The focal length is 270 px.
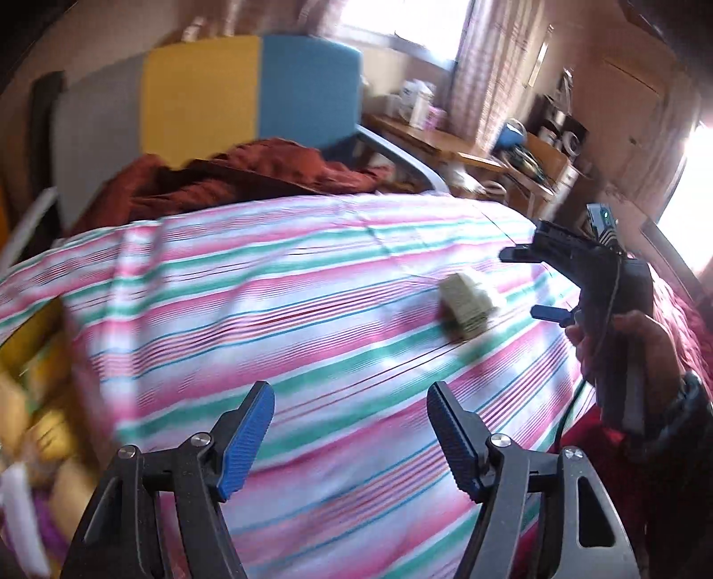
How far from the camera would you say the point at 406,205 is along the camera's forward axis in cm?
47.8

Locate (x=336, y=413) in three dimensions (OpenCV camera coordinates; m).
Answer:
(-0.011, 0.084, 0.214)

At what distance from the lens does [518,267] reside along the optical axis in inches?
17.37

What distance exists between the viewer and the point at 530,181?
51.10 inches

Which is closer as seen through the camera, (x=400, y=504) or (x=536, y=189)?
(x=400, y=504)

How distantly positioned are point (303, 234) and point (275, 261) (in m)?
0.071

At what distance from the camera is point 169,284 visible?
0.254 metres

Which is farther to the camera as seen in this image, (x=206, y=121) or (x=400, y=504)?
(x=206, y=121)

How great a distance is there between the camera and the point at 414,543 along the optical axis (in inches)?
5.84

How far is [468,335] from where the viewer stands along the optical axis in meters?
0.302

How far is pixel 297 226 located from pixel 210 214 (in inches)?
5.46

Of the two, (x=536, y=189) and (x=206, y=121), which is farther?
(x=536, y=189)

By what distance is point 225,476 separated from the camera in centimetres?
6.5

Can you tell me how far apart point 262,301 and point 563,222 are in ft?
9.023

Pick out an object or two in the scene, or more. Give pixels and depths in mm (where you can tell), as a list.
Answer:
- chair (250, 85): 589 mm
- cluttered wooden side table (446, 143): 948 mm
- rust-brown garment (250, 174): 436 mm
- red sleeve (593, 428)

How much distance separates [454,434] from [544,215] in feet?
7.952

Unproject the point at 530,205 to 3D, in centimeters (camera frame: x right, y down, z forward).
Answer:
(134.5, -79.1, 162.4)

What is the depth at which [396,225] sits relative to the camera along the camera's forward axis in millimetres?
424
